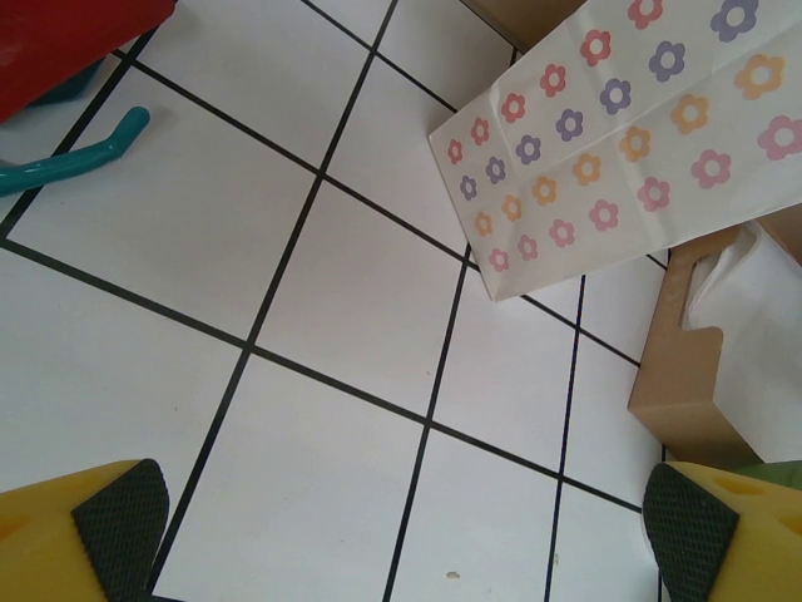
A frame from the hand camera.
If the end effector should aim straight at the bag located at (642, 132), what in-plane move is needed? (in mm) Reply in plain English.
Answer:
Roughly 100 mm to the right and 45 mm up.
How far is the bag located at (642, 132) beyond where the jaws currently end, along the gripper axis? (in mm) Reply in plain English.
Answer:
About 148 mm, forward only.
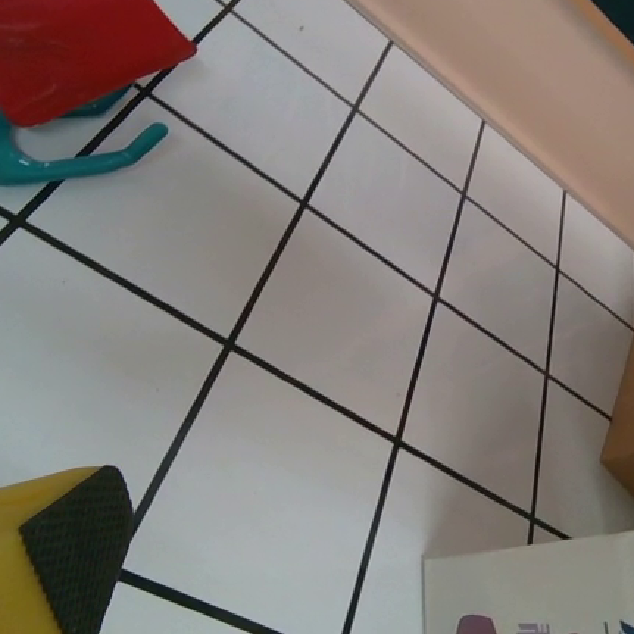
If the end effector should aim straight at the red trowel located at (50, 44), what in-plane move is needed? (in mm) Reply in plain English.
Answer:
Roughly 157 mm to the left and 54 mm up.
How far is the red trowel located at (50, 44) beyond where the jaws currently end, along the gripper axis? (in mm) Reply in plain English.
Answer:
About 203 mm, forward only.
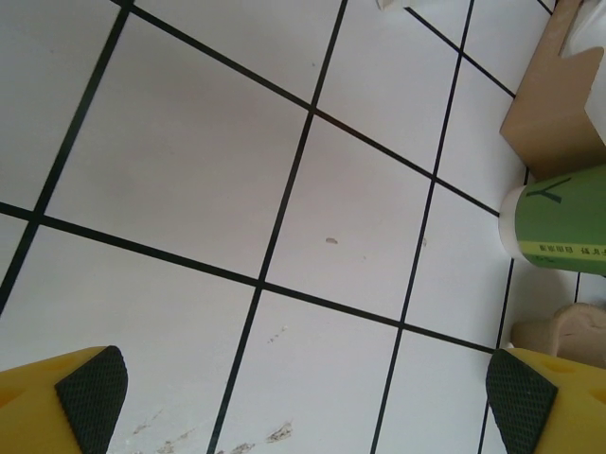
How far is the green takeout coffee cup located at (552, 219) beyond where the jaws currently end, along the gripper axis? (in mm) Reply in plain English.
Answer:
About 156 mm, forward only.
